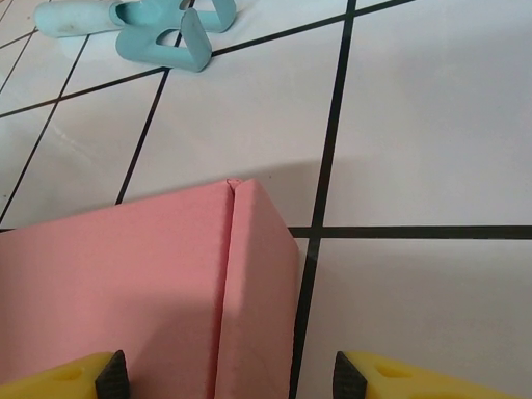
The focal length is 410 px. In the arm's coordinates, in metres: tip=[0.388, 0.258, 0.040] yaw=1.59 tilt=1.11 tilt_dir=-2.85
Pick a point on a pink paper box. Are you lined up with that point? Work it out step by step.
Pink paper box: at (179, 281)
Where the gripper would land if lowered straight down: (231, 375)
Offset right in the picture: about -0.006 m
Offset up in the picture: about 0.019 m
Picture right, in the arm's axes = (cos(yaw), sin(yaw)) = (cos(1.59), sin(1.59)) = (-0.019, 1.000)
Picture up, in the arm's axes = (-sin(yaw), cos(yaw)) = (-1.000, -0.019)
Move = offset right * picture right + offset up * picture up = -0.006 * (-0.019, 1.000) + 0.019 * (-1.000, -0.019) = (-0.019, -0.006) m
Target = tip + move = (0.388, 0.258) + (-0.019, -0.006) = (0.369, 0.252) m
Length of the move = sqrt((-0.019)^2 + (-0.006)^2) = 0.01992 m
Lined up (within 0.02 m)? 0.01992 < 0.02, so yes
